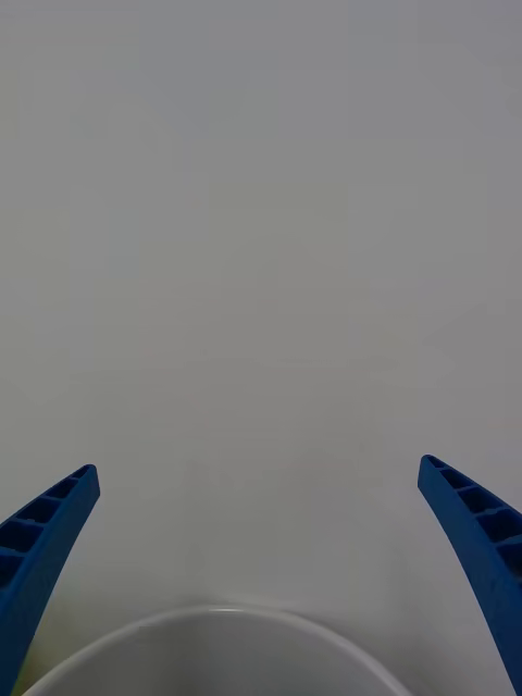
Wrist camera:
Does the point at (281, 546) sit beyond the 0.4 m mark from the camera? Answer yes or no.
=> no
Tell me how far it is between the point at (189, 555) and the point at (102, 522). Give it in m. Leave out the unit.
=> 0.056
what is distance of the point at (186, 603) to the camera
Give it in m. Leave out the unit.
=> 0.244
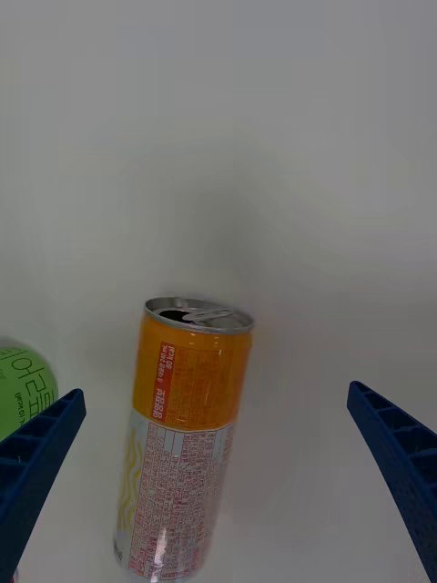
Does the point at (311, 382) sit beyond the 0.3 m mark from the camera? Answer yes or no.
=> no
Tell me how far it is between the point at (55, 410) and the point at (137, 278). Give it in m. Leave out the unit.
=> 0.090
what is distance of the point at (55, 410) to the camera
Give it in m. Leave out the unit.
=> 0.134
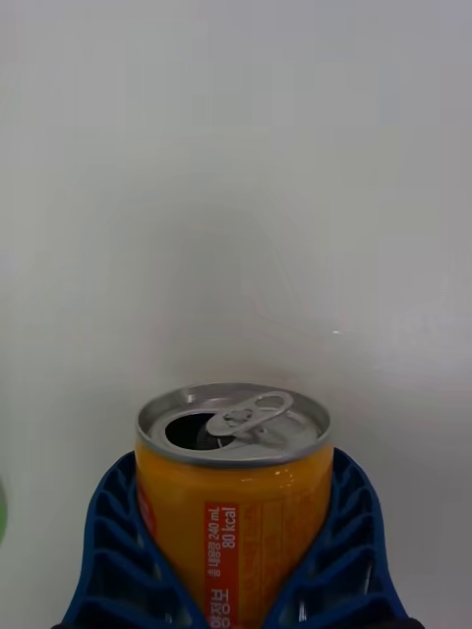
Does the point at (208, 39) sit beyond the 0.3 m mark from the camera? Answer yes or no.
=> no
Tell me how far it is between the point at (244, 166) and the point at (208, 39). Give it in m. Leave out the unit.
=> 0.054
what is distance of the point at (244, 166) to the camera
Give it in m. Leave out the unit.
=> 0.147
